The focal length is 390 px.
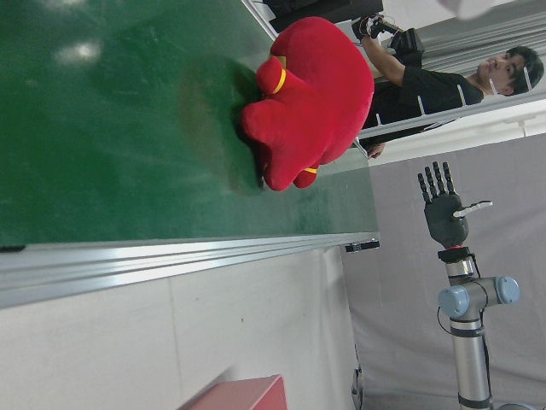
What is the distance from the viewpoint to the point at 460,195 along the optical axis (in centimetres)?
149.6

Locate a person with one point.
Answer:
(443, 81)

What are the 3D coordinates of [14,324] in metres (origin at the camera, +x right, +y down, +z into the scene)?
(-0.223, 0.102, 0.336)

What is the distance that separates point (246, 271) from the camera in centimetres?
78.1

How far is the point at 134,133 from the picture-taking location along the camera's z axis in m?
0.207

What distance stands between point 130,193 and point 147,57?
86 millimetres

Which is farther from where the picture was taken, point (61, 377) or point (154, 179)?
point (61, 377)

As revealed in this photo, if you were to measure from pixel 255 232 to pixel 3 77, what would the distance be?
0.746 feet

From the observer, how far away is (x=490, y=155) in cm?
145.7

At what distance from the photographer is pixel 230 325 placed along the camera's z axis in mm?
686

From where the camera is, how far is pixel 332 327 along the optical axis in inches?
52.02

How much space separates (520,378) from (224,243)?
1.545 metres

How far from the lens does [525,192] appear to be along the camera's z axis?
140.5 centimetres

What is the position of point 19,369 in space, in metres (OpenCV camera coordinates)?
(-0.217, 0.140, 0.332)

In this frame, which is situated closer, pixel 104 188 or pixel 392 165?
pixel 104 188

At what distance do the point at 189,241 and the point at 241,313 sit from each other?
52.0cm

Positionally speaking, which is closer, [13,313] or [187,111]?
[187,111]

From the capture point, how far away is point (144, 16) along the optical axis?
23.3cm
